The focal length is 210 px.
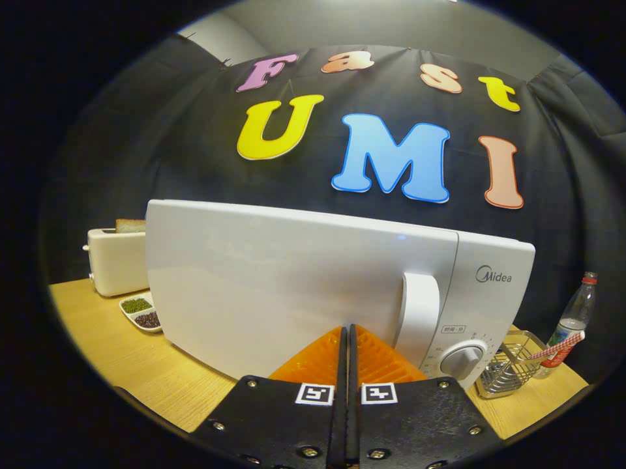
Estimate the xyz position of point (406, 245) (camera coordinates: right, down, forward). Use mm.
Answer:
(54, 7, 115)

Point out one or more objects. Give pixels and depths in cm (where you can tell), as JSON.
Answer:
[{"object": "bench", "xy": [127, 359]}, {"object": "divided dish", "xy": [142, 311]}, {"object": "closed microwave", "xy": [323, 286], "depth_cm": 13.2}, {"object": "wire basket", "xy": [512, 368]}]

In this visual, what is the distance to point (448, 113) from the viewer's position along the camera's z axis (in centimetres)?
50.2

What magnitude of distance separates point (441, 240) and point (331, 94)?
765 mm

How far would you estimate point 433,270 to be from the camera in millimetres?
110

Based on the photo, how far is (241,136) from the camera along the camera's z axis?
0.675 m

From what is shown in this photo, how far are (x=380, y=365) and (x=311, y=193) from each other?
1.810 feet

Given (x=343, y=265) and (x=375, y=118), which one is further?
(x=375, y=118)

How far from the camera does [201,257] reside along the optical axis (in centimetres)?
16.2

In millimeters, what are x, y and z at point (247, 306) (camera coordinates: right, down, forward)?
(-53, 62, 152)

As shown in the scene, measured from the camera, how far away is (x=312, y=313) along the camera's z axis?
0.446ft

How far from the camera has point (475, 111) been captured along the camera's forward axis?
475 millimetres

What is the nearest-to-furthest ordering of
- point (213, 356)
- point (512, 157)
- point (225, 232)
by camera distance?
point (225, 232) → point (213, 356) → point (512, 157)

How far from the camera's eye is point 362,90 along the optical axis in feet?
1.902

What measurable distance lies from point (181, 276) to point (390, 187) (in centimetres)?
53.0

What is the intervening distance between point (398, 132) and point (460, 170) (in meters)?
0.228

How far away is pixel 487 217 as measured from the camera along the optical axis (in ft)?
1.498

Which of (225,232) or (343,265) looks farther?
(225,232)
